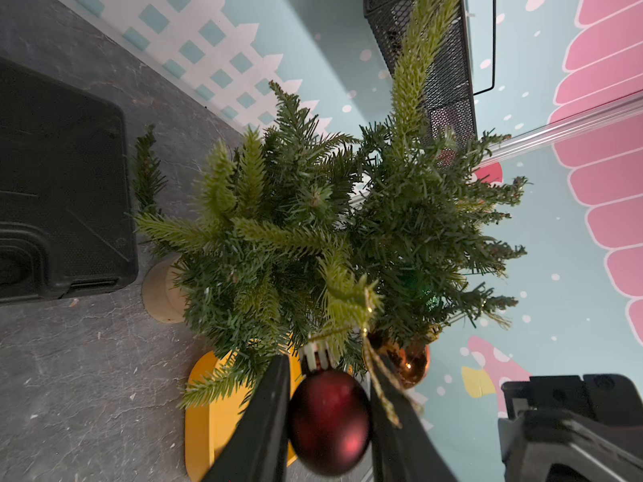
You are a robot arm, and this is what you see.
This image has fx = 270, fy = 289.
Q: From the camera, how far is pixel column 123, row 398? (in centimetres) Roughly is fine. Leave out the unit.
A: 29
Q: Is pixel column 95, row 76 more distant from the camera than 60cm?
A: Nope
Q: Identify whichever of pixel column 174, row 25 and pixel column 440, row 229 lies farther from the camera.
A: pixel column 174, row 25
